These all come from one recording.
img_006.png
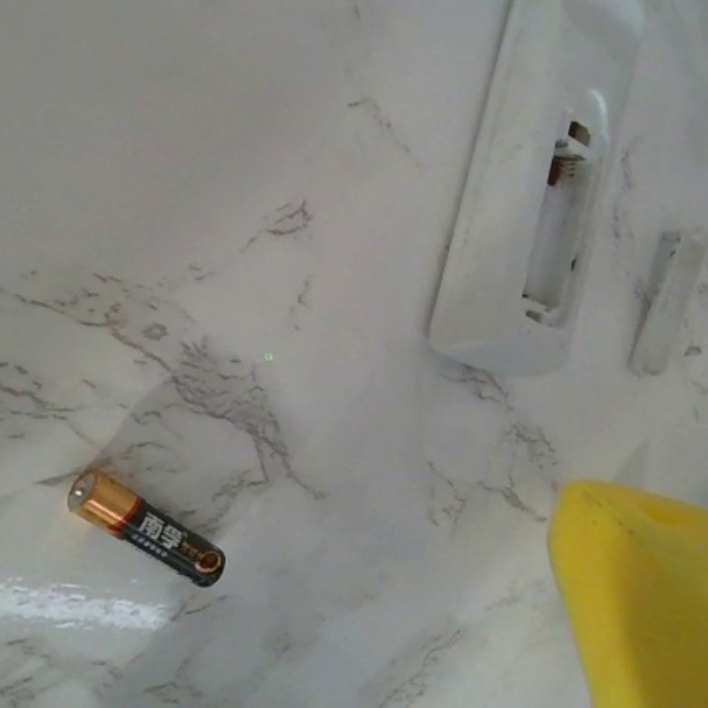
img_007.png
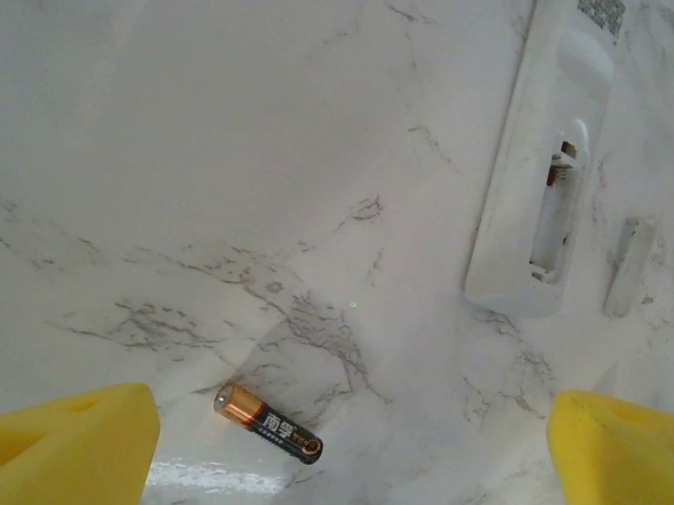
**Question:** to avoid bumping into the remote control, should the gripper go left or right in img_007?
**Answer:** left

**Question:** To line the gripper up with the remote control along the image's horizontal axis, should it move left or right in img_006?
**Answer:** right

